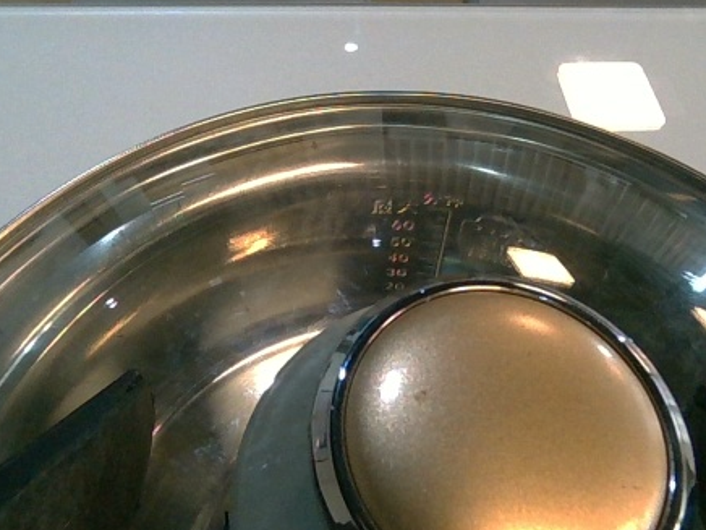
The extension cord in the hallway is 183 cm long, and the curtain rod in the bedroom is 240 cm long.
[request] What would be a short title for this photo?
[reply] Close-up of a glass pot lid
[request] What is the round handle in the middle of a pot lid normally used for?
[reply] It is used for gripping and lifting the lid.
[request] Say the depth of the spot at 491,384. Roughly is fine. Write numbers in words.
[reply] Eight centimetres
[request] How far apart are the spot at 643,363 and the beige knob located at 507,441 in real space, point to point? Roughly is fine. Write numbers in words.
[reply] Two centimetres
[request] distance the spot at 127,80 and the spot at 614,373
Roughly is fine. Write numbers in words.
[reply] Forty-one centimetres
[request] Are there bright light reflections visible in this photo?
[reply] Yes, bright reflections are visible on several surfaces.
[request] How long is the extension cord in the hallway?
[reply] 183 cm
